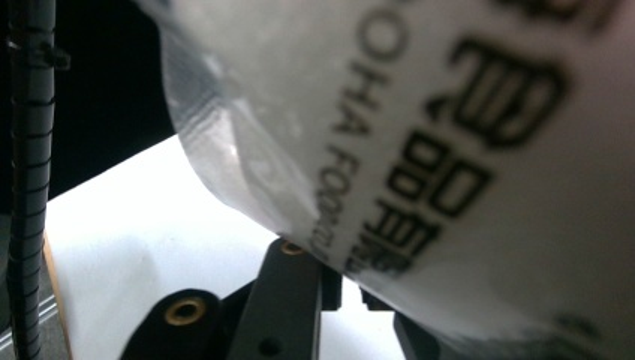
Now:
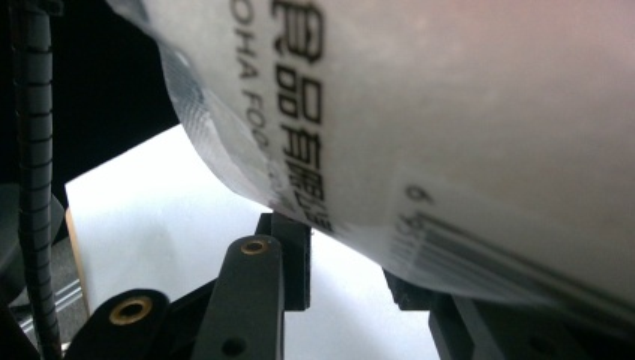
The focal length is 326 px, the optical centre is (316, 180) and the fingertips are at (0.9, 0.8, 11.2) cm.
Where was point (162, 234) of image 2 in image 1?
[144, 257]
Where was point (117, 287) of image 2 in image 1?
[98, 315]
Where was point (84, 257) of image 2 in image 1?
[62, 281]
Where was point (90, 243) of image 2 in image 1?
[69, 267]
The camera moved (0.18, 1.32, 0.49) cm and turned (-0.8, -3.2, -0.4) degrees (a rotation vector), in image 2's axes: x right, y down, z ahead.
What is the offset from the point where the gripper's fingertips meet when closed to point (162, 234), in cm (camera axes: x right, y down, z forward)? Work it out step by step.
In image 1: (144, 257)
Lens distortion: small
Without the rotation = (144, 257) rotated by (0.8, 3.2, 0.4) degrees = (167, 249)
Shift in y = 249 - 234 = 15 px
Pixels from centre = 249 - 180 = 69 px
Depth = (focal length · move down - pixels from centre · move ahead) / shift = (326 · 1.32 - 69 · 0.49) / 15 = (430.32 - 33.81) / 15 = 396.51 / 15 = 26.4 cm
Right of the camera = (x - centre x) · depth / focal length = (162 - 316) · 26.4 / 326 = -12.5 cm
Down from the camera = (y - centre y) · depth / focal length = (234 - 180) · 26.4 / 326 = 4.4 cm
From the fingertips = (right, down, depth) - fingertips = (-12.5, 4.4, 26.4) - (0.9, 0.8, 11.2) = (-13.4, 3.6, 15.2) cm
Would closing now pinch that exact spot? no
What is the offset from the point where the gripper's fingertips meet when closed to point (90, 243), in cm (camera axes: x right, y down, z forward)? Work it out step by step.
In image 1: (69, 267)
Lens distortion: small
Without the rotation = (69, 267) rotated by (0.8, 3.2, 0.4) degrees = (97, 257)
Shift in y = 257 - 243 = 14 px
Pixels from centre = 257 - 180 = 77 px
Depth = (focal length · move down - pixels from centre · move ahead) / shift = (326 · 1.32 - 77 · 0.49) / 14 = (430.32 - 37.73) / 14 = 392.59 / 14 = 28.0 cm
Right of the camera ≈ -19.6 cm
Down from the camera ≈ 5.5 cm
From the fingertips = (right, down, depth) - fingertips = (-19.6, 5.5, 28.0) - (0.9, 0.8, 11.2) = (-20.5, 4.7, 16.8) cm
Would closing now pinch that exact spot? no
